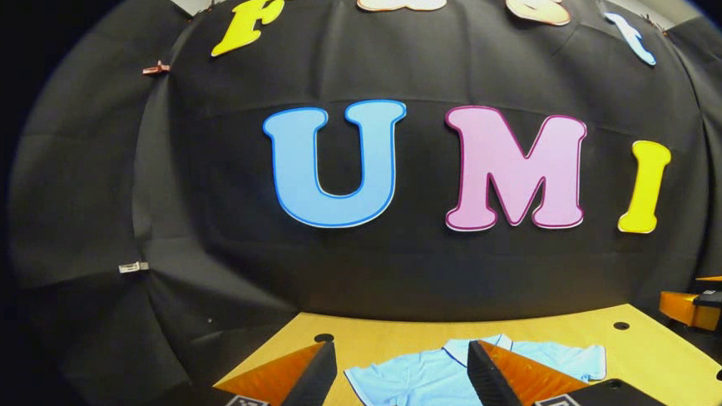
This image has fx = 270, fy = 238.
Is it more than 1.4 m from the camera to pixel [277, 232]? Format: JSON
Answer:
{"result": false}
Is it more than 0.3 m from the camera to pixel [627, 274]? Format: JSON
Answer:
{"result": true}
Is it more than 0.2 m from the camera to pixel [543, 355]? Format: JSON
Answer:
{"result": true}
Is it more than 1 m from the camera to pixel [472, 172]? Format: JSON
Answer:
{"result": false}
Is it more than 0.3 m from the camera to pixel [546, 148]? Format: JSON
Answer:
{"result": true}
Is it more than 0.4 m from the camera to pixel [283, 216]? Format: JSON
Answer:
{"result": true}
